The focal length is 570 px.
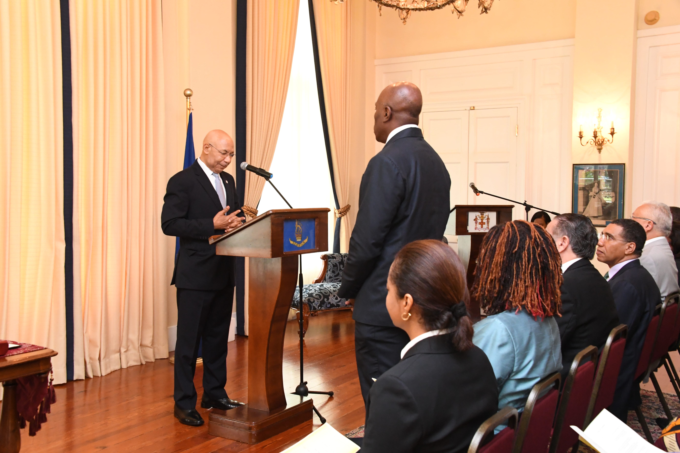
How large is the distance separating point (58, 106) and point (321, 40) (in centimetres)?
410

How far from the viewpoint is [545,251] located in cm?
195

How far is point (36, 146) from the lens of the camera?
4211mm

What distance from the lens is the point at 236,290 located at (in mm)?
6266

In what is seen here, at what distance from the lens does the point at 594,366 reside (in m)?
2.20

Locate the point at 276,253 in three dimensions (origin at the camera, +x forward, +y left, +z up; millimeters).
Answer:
(3148, 351, -149)

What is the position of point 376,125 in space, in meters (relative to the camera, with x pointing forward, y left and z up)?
(2.69, -0.17, 0.48)

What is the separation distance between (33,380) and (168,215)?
4.25ft

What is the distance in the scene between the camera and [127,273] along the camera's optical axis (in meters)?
4.92

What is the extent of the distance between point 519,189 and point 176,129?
16.0ft

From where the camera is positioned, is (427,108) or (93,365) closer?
(93,365)

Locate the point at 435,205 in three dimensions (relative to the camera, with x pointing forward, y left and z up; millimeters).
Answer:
(2605, -437, 97)

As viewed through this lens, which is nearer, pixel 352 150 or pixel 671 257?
pixel 671 257

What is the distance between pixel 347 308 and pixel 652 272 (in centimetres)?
414

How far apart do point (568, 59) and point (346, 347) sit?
496 cm

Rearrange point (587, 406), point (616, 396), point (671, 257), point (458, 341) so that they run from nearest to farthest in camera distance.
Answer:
point (458, 341), point (587, 406), point (616, 396), point (671, 257)

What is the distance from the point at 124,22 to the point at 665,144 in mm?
6425

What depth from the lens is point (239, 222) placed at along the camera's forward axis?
351 centimetres

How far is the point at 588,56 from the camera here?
7320 millimetres

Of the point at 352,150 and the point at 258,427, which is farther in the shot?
the point at 352,150

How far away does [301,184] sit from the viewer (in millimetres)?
7637

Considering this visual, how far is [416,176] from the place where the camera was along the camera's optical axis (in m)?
2.49

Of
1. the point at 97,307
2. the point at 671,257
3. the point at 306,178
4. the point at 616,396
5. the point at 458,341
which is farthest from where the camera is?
the point at 306,178
